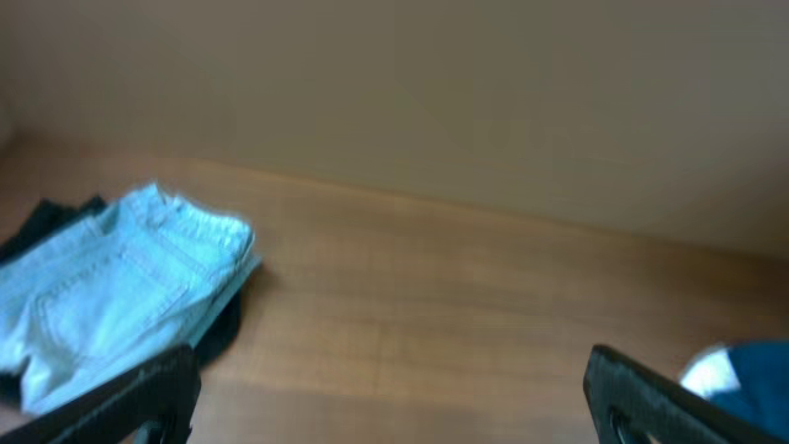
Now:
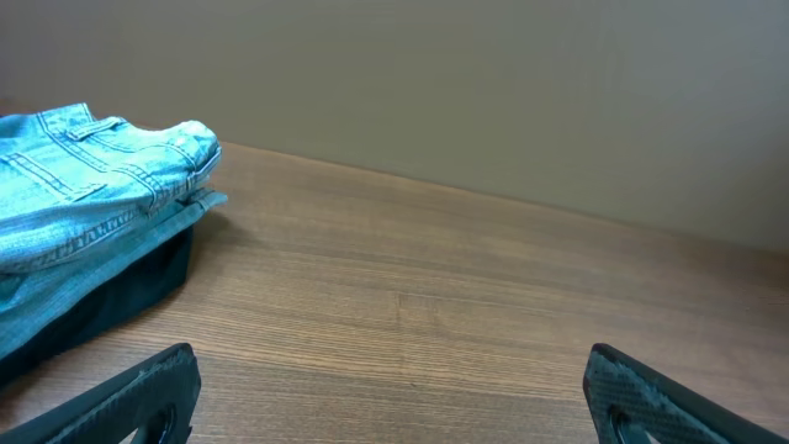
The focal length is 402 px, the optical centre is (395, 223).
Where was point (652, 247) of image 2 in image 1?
[613, 257]
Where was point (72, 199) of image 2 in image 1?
[171, 301]
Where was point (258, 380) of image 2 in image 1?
[288, 402]
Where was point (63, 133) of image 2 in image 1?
[147, 221]
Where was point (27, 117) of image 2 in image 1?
[120, 204]
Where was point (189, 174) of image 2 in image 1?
[236, 264]
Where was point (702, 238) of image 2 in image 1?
[669, 240]
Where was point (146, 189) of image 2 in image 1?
[211, 286]
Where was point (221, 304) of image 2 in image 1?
[263, 344]
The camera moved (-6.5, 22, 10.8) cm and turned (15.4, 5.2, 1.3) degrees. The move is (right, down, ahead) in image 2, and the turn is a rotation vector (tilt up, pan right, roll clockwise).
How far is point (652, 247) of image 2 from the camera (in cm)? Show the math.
In image 1: (613, 257)
Lens distortion: small
Corrected for the turn = (613, 257) rotated by (-15.4, -5.2, -1.3) degrees = (581, 362)
Parallax in y = 362 - 247 = 115 px
Pixels from centre = 362 - 223 = 139 px
Depth = (focal length · move down - pixels from centre · move ahead) / parallax = (402 · 22 - 139 · 10.8) / 115 = (8844 - 1501.2) / 115 = 7342.8 / 115 = 63.9 cm
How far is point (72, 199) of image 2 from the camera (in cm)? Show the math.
In image 1: (171, 301)
Lens distortion: small
Corrected for the turn = (171, 301) rotated by (-15.4, -5.2, -1.3) degrees = (97, 438)
Parallax in y = 438 - 199 = 239 px
Pixels from centre = 438 - 223 = 215 px
Depth = (focal length · move down - pixels from centre · move ahead) / parallax = (402 · 22 - 215 · 10.8) / 239 = (8844 - 2322) / 239 = 6522 / 239 = 27.3 cm
